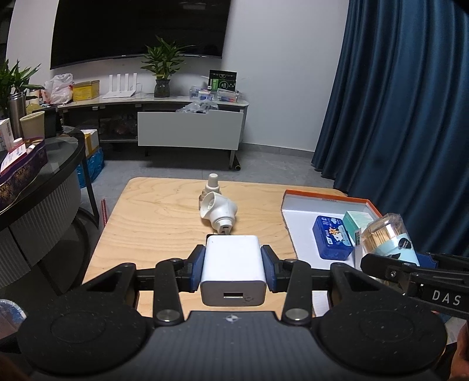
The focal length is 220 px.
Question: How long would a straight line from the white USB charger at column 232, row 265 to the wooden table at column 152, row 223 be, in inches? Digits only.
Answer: 11.9

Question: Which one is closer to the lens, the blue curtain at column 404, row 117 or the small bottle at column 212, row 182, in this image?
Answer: small bottle

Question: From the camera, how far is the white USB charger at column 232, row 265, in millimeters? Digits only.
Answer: 120

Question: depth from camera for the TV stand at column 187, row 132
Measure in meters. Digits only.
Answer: 1.181

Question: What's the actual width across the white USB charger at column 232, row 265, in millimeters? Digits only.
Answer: 34

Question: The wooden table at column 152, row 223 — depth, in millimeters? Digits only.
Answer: 382

